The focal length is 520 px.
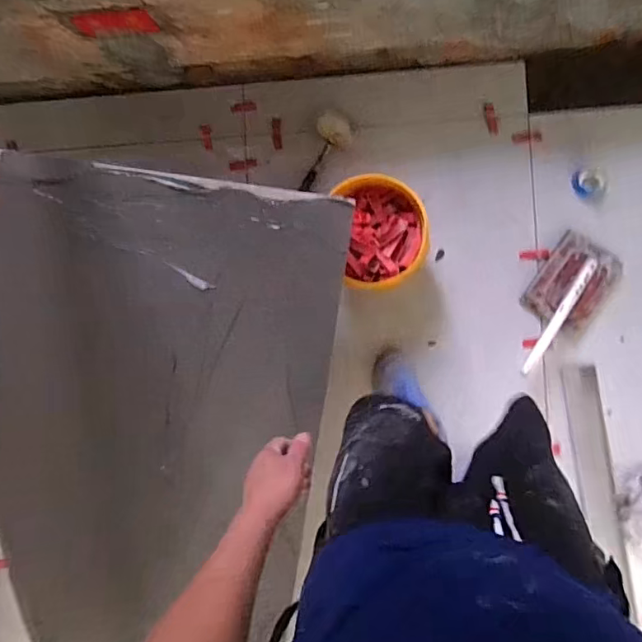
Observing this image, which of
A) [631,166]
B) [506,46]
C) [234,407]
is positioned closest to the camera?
[234,407]

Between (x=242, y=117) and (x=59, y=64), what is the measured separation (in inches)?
17.00

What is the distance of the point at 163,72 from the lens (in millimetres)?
1259

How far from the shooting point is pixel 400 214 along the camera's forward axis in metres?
1.151

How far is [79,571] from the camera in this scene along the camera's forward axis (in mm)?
1071

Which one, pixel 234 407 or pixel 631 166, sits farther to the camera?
pixel 631 166

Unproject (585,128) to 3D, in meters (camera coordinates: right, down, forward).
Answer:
(0.692, -0.504, 1.265)

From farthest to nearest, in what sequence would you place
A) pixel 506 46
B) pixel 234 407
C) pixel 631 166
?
pixel 631 166
pixel 506 46
pixel 234 407

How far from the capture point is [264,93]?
135.5 centimetres

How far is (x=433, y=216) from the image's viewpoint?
4.466ft

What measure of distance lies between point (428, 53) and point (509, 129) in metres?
0.282

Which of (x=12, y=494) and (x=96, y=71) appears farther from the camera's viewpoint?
(x=96, y=71)

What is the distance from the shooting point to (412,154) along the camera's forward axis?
1345mm

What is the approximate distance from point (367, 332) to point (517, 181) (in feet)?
1.801

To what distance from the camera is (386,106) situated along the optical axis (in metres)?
1.329

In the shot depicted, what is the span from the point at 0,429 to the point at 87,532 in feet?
0.864

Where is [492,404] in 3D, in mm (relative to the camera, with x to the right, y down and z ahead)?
(444, 209, 1309)

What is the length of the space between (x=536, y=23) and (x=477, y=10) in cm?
15.3

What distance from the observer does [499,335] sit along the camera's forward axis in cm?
130.6

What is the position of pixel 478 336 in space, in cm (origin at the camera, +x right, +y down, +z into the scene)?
(41.7, 3.7, 133.0)

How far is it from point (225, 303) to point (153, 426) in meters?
0.276

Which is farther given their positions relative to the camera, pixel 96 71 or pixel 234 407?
pixel 96 71

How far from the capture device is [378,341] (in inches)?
53.19
